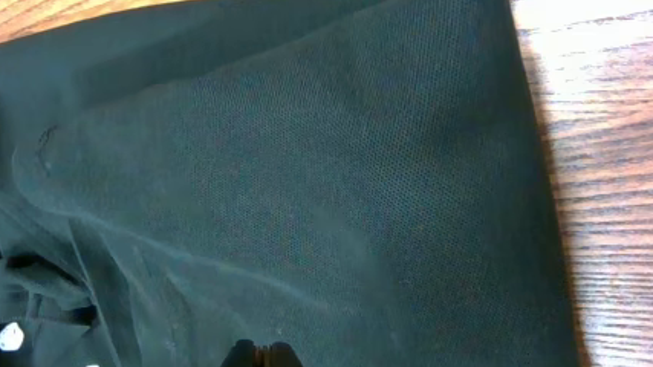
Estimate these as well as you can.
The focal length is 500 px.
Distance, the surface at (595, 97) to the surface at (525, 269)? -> Approximately 5.5 cm.
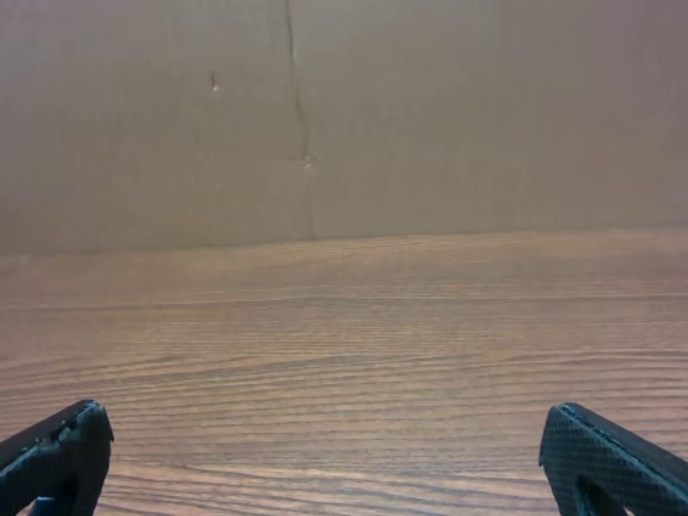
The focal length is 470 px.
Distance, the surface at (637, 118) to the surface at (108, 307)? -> Approximately 65.2 cm.
